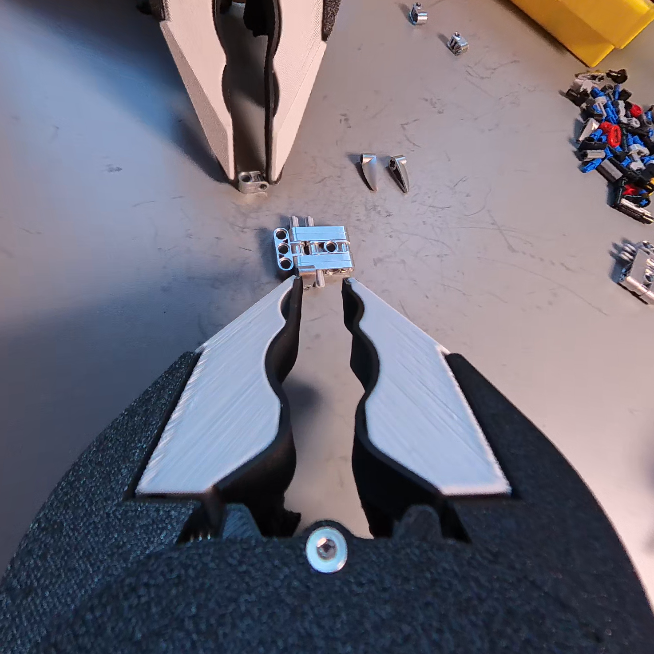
need distance pixel 290,69 to pixel 548,327
(Unit: inches) ~7.4 inches.
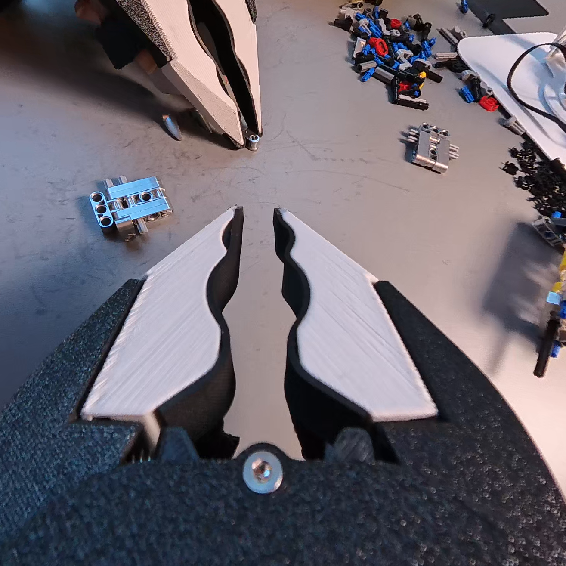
need distance pixel 501,193 to pixel 189,168
(Unit: inches) ~8.8 inches.
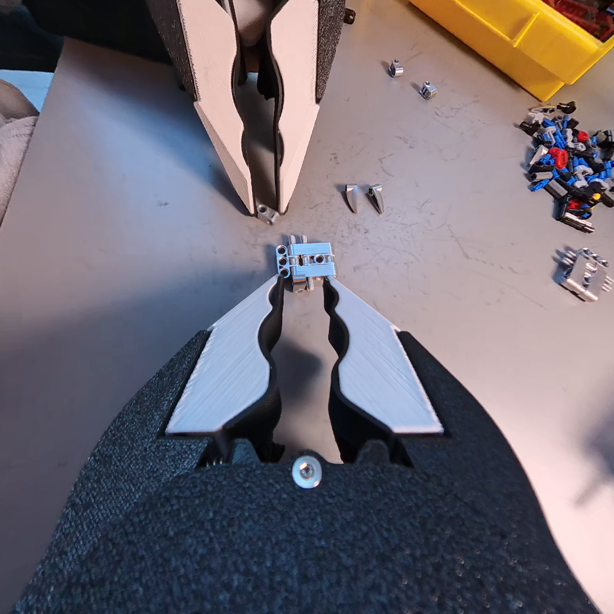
need distance pixel 543,286 to pixel 462,489
(Unit: inches) ~8.3 inches.
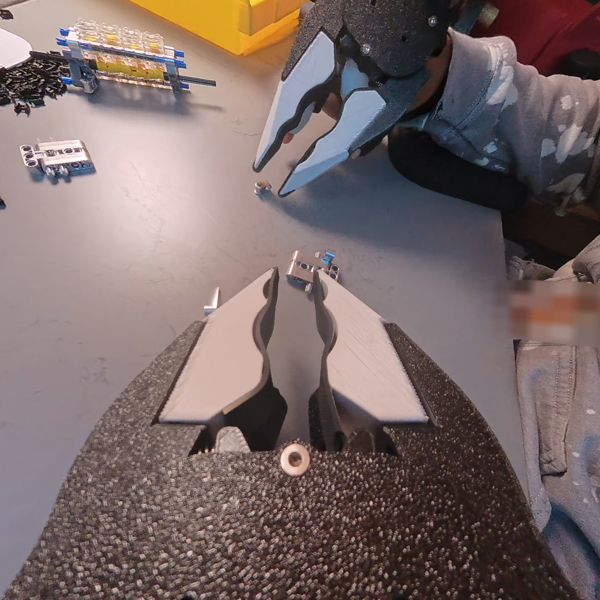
need distance pixel 575,51 to pixel 274,429
(Unit: inches) ~43.9 inches.
